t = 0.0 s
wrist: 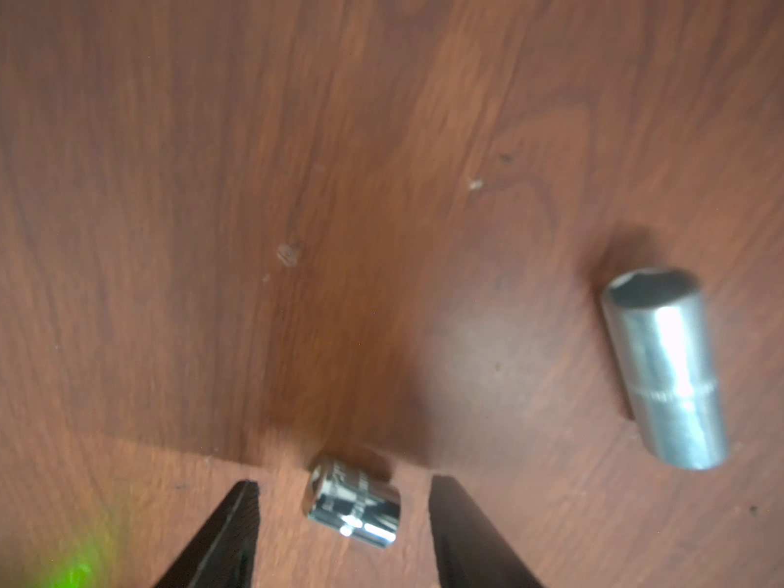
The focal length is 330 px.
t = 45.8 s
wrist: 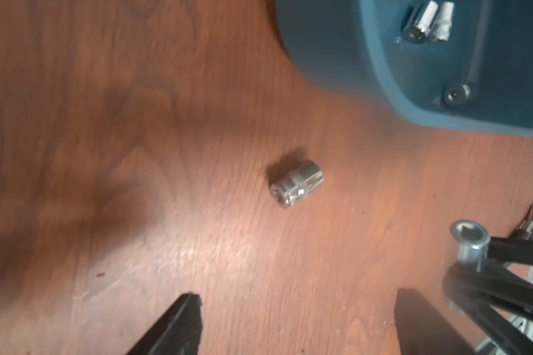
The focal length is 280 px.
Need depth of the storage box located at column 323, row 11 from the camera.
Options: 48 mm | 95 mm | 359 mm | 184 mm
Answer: 95 mm
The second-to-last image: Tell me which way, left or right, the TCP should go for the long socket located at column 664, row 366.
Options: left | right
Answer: right
